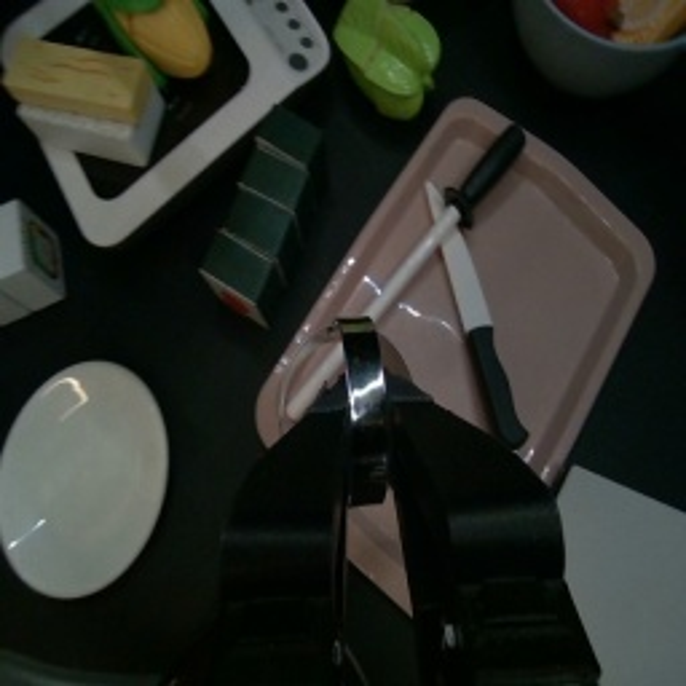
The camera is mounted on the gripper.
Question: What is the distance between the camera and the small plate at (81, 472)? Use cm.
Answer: around 23.6 centimeters

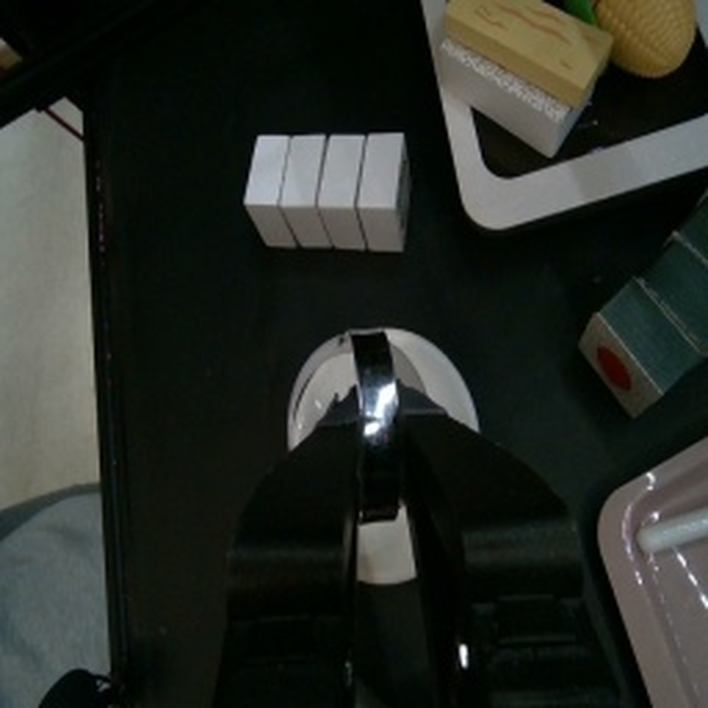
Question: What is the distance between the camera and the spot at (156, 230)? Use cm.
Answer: around 29.7 centimeters

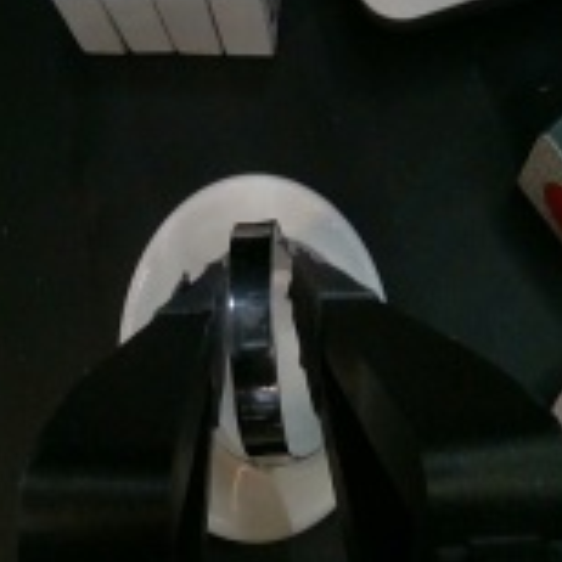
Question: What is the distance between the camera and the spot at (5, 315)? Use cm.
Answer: around 23.0 centimeters

